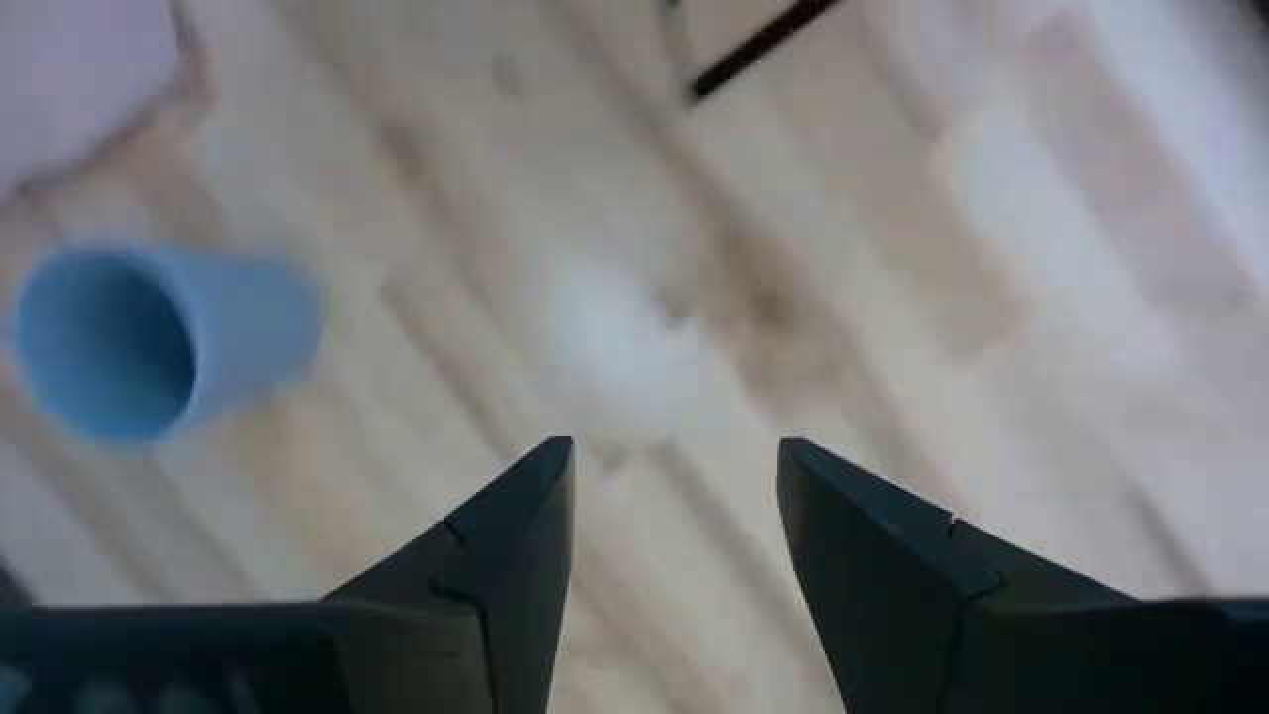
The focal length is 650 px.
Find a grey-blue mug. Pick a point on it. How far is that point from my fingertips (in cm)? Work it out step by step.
Where the fingertips would meet: at (696, 469), depth ≈ 10.9 cm
Grey-blue mug: at (165, 330), depth ≈ 31.3 cm
Ahead = object depth - fingertip depth = 31.3 - 10.9 = 20.4 cm
Right of the fingertips ≈ -23.9 cm
Down from the fingertips ≈ -3.2 cm
Total distance = √(ahead² + right² + down²) = √(20.4² + (-23.9)² + (-3.2)²) = 31.6 cm
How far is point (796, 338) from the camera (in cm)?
32.4
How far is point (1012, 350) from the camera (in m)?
0.311
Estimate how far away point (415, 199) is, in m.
0.337
